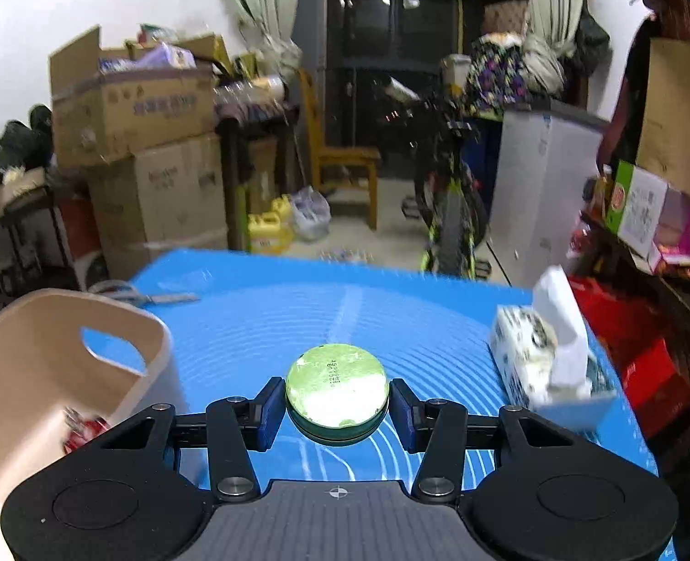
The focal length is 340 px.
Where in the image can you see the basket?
[34, 354]

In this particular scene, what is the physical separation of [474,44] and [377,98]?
1.180 metres

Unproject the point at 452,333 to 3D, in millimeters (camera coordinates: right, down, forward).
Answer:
(124, 59, 380)

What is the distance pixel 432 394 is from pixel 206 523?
11.13 inches

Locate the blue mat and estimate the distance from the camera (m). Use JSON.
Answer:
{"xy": [386, 317], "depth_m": 0.404}

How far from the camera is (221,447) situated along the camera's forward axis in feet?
0.223

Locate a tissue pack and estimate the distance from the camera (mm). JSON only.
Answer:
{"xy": [546, 358], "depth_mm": 264}

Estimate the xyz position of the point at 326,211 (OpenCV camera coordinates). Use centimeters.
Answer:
(-9.6, -37.1, 181.5)

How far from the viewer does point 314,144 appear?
183.7 centimetres

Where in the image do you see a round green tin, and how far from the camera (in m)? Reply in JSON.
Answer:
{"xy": [337, 390], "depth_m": 0.122}

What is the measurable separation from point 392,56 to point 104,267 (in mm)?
2728

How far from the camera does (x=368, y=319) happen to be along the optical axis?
40.0 cm

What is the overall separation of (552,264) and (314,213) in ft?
3.881

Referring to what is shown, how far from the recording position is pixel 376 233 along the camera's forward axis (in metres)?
1.924

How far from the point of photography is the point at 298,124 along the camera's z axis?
1765 millimetres

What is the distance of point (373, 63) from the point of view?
253.6 centimetres

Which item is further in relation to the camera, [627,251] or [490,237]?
[490,237]

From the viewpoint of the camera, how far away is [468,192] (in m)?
1.052

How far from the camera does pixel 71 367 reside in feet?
0.768

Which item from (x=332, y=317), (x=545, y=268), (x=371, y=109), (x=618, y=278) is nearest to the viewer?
(x=332, y=317)

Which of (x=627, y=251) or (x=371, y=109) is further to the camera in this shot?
(x=371, y=109)
